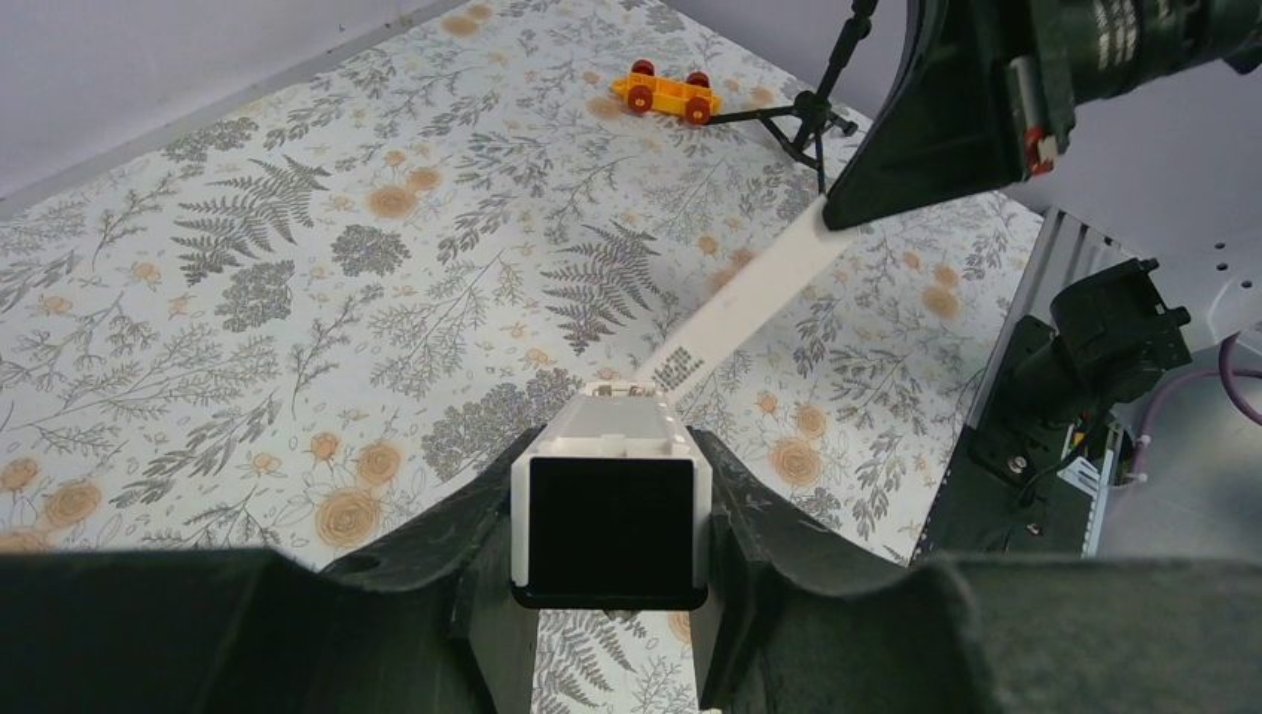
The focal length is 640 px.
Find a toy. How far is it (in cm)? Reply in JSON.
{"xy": [670, 94], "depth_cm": 71.5}
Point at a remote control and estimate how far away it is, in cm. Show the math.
Location: (749, 305)
Edge pixels: (728, 283), (764, 322)
Apparent size = sqrt((764 - 728)^2 + (322 - 283)^2) = 53 px
Actual size: about 2.7 cm
Depth = focal length * actual size / apparent size = 640 * 2.7 / 53 = 32.6 cm
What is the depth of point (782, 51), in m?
0.816
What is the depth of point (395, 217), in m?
0.560
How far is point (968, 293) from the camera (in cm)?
65.0
